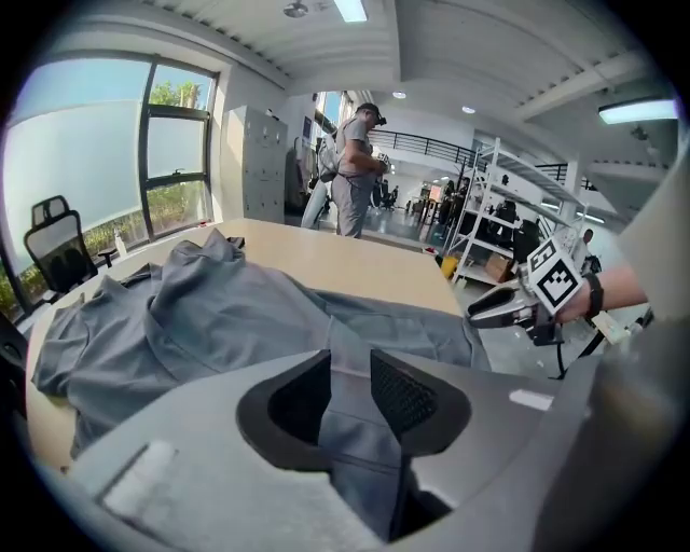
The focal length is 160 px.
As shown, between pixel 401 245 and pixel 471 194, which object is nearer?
pixel 471 194

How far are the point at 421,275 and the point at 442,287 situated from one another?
7.2cm

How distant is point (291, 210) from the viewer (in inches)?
118.00

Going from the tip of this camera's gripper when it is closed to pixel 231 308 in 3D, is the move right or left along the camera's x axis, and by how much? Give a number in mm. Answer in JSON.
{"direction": "left", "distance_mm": 196}

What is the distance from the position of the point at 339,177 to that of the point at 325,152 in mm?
233

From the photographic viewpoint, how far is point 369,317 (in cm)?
27.5

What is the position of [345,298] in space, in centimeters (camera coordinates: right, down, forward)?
(-0.4, 5.3, 30.4)

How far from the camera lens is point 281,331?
0.724ft

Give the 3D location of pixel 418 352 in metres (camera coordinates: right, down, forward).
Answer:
(0.105, 0.122, 0.215)

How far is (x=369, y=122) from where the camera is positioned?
0.964m

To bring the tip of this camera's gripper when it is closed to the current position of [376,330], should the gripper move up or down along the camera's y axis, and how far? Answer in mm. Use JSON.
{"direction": "down", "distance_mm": 44}

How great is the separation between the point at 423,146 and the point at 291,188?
5686 mm

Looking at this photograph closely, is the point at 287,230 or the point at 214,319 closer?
the point at 214,319

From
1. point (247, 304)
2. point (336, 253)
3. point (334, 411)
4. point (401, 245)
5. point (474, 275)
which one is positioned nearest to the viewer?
point (334, 411)

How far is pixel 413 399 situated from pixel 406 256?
22.11 inches

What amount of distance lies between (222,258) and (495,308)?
0.559m

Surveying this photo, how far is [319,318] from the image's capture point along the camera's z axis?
0.238 metres

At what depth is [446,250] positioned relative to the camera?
2477 millimetres

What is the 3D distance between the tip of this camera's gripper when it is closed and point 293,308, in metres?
0.175

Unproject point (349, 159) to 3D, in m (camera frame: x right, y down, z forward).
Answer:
(0.014, -0.765, 0.994)

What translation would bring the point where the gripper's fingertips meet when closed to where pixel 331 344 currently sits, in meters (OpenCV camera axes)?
(-0.030, 0.045, 0.094)

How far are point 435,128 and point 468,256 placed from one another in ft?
19.253

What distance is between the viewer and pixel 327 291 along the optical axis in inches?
12.31

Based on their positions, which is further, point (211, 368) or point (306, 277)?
point (306, 277)

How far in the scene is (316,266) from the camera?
420 mm

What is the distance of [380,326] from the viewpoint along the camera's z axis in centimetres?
25.9

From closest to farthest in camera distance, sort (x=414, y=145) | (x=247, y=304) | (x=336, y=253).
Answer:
(x=247, y=304), (x=336, y=253), (x=414, y=145)
